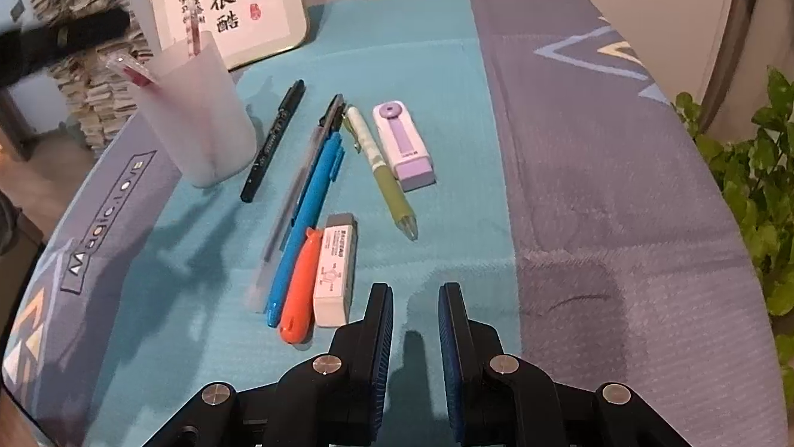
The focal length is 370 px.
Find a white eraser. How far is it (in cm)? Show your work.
Pixel: (336, 268)
Opposite edges: (317, 269), (354, 272)
Size in pixels = sqrt((354 - 317)^2 + (272 - 269)^2) = 37 px
True size: about 1.9 cm
Distance = focal length * true size / size in pixels = 370 * 1.9 / 37 = 19.0 cm
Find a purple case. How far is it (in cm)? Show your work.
Pixel: (402, 142)
Opposite edges: (385, 154), (420, 137)
Size in pixels = sqrt((420 - 385)^2 + (154 - 137)^2) = 39 px
True size: about 2.5 cm
Distance = focal length * true size / size in pixels = 370 * 2.5 / 39 = 23.7 cm
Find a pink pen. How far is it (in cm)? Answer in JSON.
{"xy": [127, 71], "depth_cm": 16.0}
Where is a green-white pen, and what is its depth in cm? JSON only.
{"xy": [381, 173], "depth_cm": 22.1}
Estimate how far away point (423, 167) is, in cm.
21.4
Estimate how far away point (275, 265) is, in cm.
19.2
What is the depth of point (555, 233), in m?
0.185
